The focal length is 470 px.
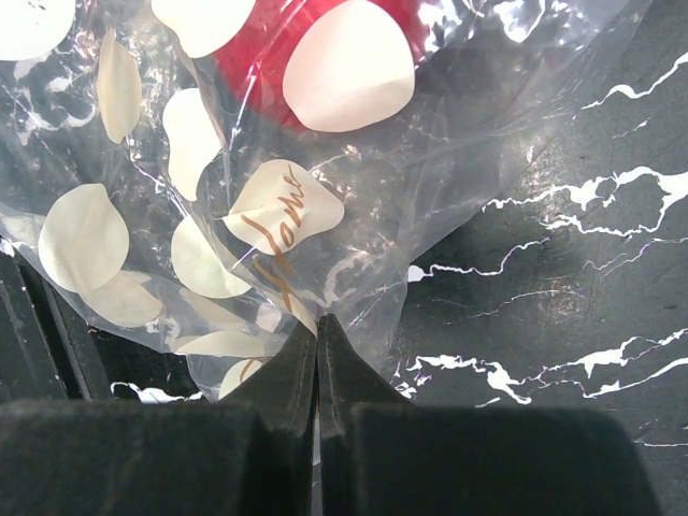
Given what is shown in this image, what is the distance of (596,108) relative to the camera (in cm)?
16.8

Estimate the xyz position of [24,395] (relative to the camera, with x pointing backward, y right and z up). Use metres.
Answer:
(-0.270, -0.194, -0.083)

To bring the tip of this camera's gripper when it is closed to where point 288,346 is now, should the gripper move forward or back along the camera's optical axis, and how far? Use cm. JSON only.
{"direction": "back", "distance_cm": 3.7}

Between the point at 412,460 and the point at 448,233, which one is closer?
the point at 412,460

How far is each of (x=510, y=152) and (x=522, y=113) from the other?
1.4 centimetres

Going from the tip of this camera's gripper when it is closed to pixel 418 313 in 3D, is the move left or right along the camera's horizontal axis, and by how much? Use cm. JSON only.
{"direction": "right", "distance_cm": 4.0}

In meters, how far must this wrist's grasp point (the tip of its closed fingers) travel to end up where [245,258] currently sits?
0.032

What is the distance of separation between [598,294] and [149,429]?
0.186 metres

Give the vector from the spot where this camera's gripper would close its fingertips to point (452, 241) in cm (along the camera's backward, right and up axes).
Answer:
(-4.1, 5.2, 2.7)

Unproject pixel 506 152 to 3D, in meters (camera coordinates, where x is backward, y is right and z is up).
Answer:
(-0.176, 0.060, 0.039)

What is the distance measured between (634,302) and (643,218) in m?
0.032

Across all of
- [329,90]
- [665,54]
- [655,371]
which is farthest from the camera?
[655,371]

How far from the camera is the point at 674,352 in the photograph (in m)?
0.179

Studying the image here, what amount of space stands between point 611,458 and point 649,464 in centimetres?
20.2

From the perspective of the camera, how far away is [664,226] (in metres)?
0.171

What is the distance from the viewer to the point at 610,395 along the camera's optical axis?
0.617 feet

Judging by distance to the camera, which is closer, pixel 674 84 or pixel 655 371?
pixel 674 84

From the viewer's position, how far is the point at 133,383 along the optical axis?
245mm

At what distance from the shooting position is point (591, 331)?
185mm

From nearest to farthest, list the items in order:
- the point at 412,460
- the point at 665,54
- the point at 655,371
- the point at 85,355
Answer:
the point at 412,460 < the point at 665,54 < the point at 655,371 < the point at 85,355

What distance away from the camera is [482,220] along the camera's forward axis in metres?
0.185

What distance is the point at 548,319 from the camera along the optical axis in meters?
0.187

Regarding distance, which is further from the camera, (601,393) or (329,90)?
(601,393)

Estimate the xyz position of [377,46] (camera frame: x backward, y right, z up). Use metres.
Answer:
(-0.111, 0.008, 0.050)

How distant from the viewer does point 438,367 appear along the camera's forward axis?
0.664 feet

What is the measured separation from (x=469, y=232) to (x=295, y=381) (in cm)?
11.9

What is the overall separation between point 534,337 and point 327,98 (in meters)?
0.130
